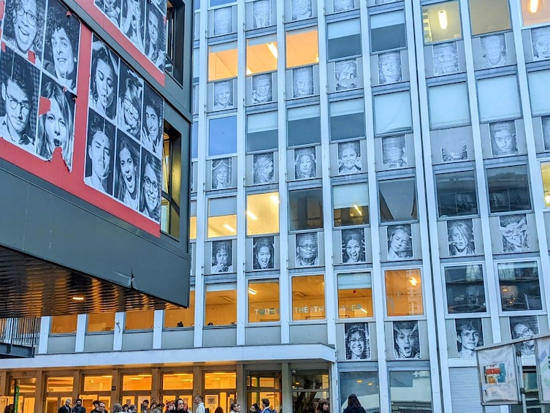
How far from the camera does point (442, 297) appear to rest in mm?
25284

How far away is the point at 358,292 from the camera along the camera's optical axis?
26301 millimetres

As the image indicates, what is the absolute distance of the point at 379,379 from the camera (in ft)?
82.5

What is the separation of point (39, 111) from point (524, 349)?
62.4 ft

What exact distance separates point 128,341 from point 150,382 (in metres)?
1.98

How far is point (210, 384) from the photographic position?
27.0 meters

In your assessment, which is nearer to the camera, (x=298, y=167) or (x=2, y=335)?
(x=2, y=335)

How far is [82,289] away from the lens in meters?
12.9

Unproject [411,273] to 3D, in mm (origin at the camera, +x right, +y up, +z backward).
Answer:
(5275, -2610, -25917)

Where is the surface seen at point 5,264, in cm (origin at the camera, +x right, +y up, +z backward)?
(-448, -97, -1078)

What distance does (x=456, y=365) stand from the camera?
80.4ft

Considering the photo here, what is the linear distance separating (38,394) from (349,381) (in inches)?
551

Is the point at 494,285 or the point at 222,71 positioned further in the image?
the point at 222,71

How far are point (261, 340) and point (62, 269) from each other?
16.6 metres

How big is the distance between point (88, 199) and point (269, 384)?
1631 cm

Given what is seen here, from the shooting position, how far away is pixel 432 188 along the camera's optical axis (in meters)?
26.3

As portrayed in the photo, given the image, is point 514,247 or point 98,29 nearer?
point 98,29

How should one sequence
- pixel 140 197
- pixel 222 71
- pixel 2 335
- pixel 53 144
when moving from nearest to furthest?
1. pixel 53 144
2. pixel 140 197
3. pixel 2 335
4. pixel 222 71

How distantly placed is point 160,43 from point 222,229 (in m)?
14.1

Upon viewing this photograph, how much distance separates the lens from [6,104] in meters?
9.99

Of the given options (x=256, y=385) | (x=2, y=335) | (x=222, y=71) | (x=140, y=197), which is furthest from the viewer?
(x=222, y=71)

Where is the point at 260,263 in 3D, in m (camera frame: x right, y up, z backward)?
(-0.62, -2.39, -27.72)

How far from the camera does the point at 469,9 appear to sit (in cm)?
2812
